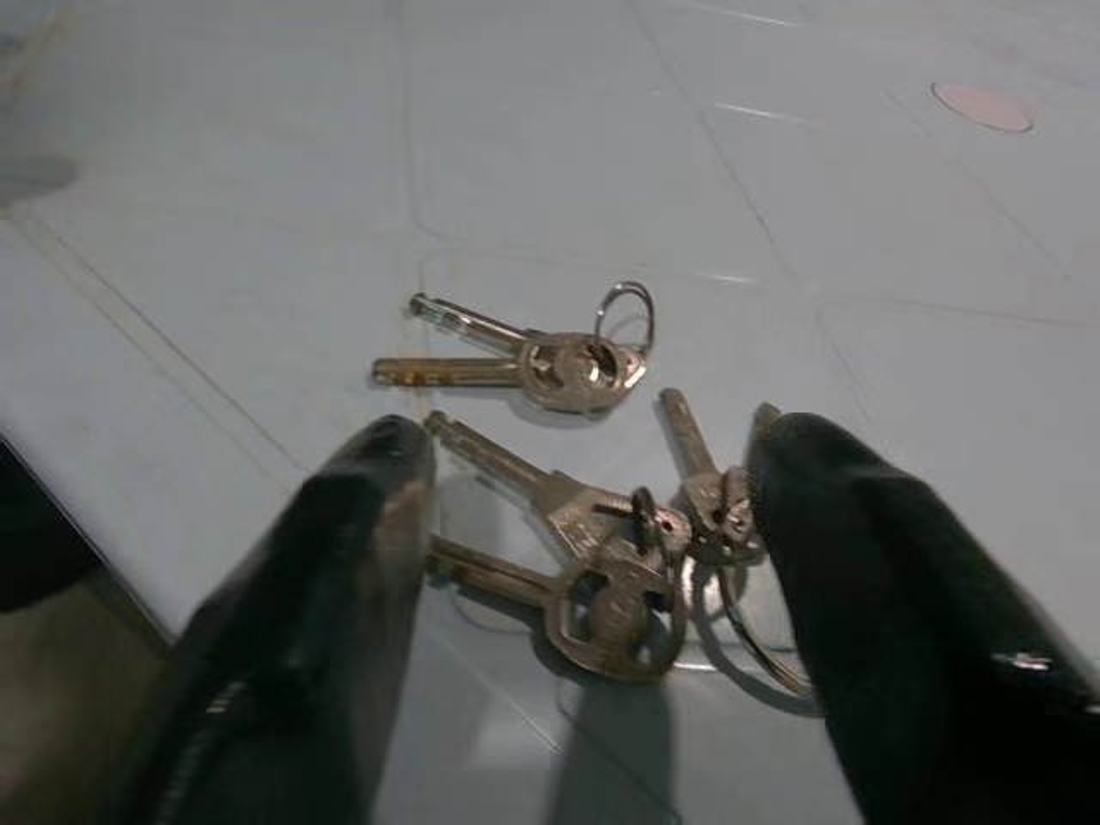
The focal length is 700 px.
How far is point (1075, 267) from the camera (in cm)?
23.4
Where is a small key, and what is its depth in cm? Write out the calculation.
Pixel: (581, 373)
Edges: (376, 362), (650, 346)
Size in pixels = √((650 - 376)² + (362 - 346)²) = 274 px
Actual size ≈ 6.4 cm
Distance from the camera = focal length · actual size / size in pixels = 700 · 6.4 / 274 = 16.4 cm
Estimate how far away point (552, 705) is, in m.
0.110
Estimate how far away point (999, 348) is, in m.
0.195
